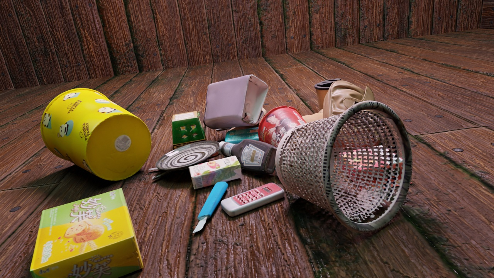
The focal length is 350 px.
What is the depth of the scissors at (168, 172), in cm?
97.6
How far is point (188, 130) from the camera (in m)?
1.054
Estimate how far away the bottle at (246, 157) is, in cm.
92.0
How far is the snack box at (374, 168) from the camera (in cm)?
79.9
